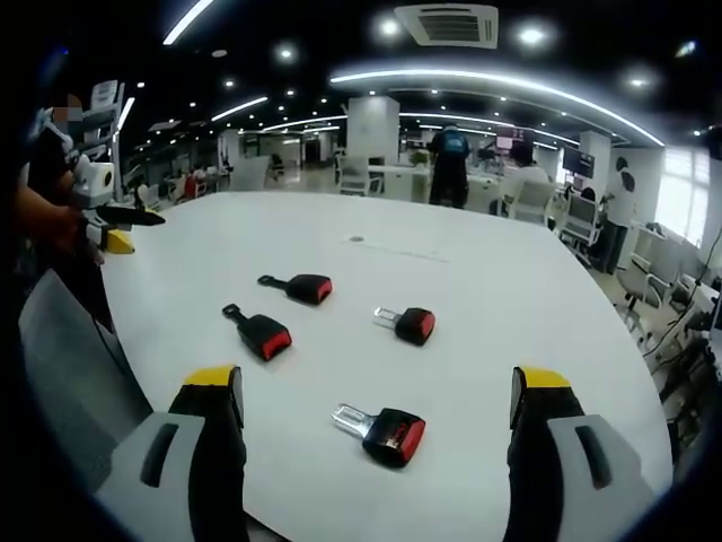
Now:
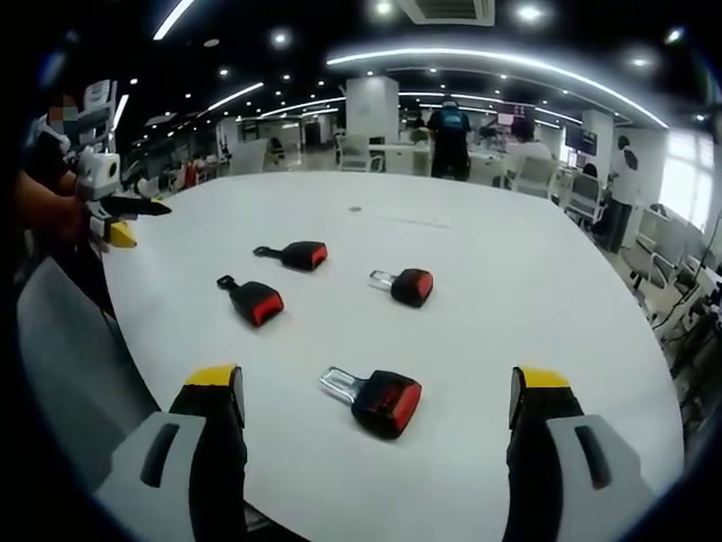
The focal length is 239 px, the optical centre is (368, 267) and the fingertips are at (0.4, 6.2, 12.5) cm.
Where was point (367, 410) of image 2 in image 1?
[377, 443]
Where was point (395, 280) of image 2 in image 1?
[399, 319]
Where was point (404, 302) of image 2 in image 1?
[407, 340]
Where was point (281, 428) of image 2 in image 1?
[295, 460]
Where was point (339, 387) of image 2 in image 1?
[350, 423]
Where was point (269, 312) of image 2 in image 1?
[277, 347]
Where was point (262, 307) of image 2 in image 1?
[271, 343]
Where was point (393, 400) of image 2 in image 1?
[401, 435]
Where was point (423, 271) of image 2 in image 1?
[426, 311]
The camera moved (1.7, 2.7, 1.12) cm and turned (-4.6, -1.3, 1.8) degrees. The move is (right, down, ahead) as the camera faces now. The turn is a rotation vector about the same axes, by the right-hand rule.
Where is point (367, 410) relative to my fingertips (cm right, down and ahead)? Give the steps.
Same point in image 1: (377, 443)
Lens distortion: too large to triangulate
Estimated depth ≈ 16.0 cm
Right of the camera ≈ 0.0 cm
Down from the camera ≈ 11.0 cm
From the fingertips = (right, down, depth) - fingertips = (0.0, 11.0, 16.0) - (0.4, 6.2, 12.5) = (-0.4, 4.8, 3.5) cm
Between the fingers? no
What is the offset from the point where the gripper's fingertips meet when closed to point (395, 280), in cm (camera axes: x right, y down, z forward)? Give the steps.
Same point in image 1: (399, 319)
Lens distortion: too large to triangulate
Estimated depth ≈ 30.9 cm
Right of the camera = (x - centre x) * depth / focal length = (395 - 368) * 30.9 / 239 = 3.5 cm
Down from the camera = (y - centre y) * depth / focal length = (280 - 267) * 30.9 / 239 = 1.7 cm
From the fingertips = (right, down, depth) - fingertips = (3.5, 1.7, 30.9) - (0.4, 6.2, 12.5) = (3.1, -4.5, 18.4) cm
Between the fingers? no
